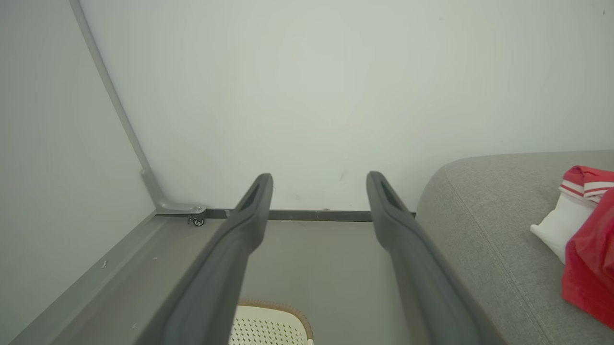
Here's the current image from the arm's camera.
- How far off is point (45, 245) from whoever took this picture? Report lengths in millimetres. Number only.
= 608
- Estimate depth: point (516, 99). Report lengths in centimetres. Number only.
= 58.6
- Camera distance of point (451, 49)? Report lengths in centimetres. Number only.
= 56.0
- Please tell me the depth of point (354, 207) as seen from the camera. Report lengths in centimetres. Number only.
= 87.5
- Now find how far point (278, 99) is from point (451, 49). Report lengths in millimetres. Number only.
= 469
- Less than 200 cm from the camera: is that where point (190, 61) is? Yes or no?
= yes
